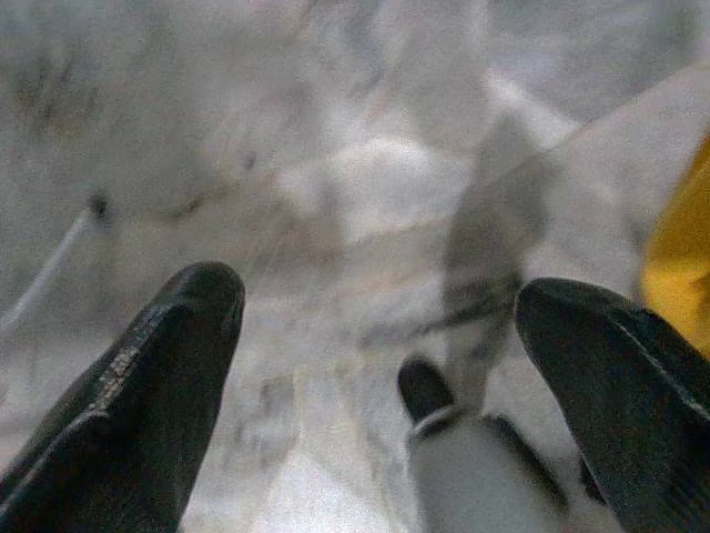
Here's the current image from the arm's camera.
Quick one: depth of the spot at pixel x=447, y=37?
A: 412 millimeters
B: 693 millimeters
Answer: B
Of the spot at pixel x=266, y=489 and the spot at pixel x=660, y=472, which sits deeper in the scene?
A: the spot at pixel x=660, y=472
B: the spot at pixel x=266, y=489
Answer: B
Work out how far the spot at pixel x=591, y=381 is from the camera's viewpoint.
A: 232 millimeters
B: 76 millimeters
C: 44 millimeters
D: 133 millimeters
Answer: B
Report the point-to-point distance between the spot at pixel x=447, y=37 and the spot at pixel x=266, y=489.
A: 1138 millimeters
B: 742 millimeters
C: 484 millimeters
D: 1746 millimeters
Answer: B
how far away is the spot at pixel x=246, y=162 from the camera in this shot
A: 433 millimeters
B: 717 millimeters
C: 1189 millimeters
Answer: B
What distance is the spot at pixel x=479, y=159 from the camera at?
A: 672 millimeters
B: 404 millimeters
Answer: A
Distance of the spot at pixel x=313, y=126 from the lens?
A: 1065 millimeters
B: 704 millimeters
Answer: B
